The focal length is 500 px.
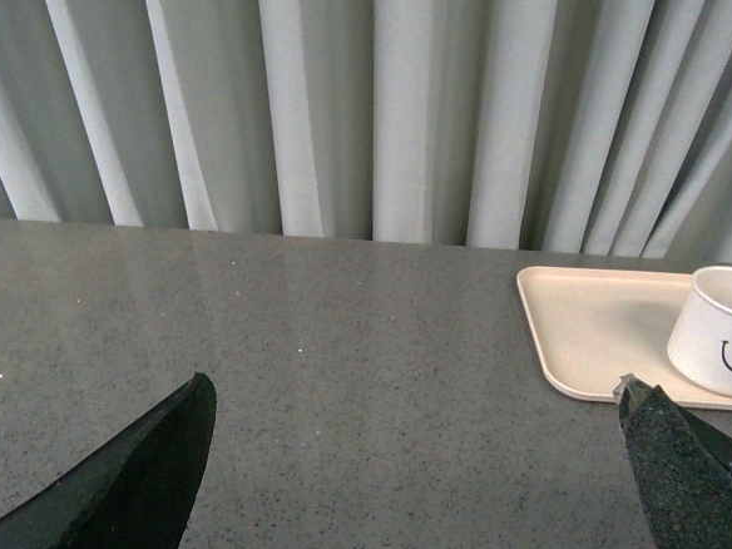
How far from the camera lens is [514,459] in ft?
1.23

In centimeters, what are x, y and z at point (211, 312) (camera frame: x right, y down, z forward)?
(-17.1, 4.2, 55.3)

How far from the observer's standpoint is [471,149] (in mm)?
657

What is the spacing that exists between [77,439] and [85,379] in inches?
3.02

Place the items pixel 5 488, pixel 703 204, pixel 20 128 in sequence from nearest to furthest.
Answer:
pixel 5 488 < pixel 703 204 < pixel 20 128

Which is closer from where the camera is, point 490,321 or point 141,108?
point 490,321

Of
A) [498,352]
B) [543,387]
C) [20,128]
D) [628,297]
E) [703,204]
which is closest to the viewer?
[543,387]

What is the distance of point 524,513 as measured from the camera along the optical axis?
13.20 inches

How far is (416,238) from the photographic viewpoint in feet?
2.31

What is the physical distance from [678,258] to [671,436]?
70.6 cm

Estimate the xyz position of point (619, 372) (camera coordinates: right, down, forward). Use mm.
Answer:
(238, 92, 463)

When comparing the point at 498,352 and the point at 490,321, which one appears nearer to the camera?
the point at 498,352

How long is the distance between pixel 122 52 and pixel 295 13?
0.772 ft

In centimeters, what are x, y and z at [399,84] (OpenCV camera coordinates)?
(3.9, -22.2, 59.1)

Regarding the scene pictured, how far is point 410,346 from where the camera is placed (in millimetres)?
498

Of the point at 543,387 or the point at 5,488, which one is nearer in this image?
the point at 5,488

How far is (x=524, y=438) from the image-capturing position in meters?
0.39

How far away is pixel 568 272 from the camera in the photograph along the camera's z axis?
61.7cm

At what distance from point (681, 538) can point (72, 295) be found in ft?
2.11

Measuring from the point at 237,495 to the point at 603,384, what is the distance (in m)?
0.33

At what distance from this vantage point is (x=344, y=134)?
66.5cm

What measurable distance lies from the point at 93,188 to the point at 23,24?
8.81 inches

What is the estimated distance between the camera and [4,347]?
49.5 cm
